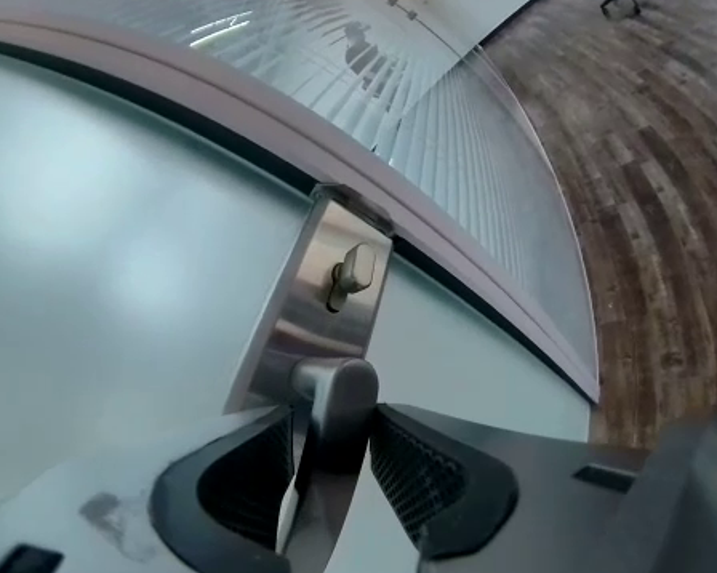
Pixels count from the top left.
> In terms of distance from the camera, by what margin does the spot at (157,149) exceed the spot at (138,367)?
Around 24 mm deeper.
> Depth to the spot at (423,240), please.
The camera is 197 mm from the spot at (423,240).
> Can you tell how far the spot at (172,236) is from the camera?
Roughly 114 mm from the viewpoint.
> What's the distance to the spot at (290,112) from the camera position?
About 150 mm from the camera.
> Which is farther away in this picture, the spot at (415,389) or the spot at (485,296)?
The spot at (485,296) is farther.
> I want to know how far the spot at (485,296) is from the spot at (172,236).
About 278 mm apart.
